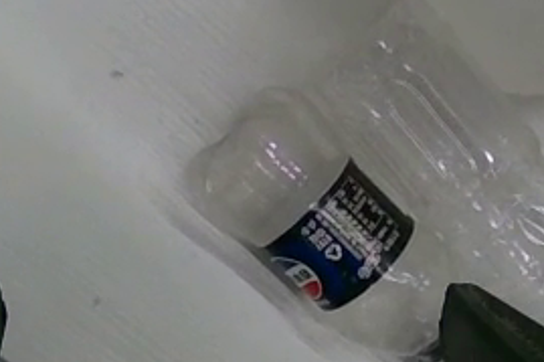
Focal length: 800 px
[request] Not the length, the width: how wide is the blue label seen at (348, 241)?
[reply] 5.3 cm
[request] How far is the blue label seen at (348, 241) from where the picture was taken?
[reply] 32.0 cm
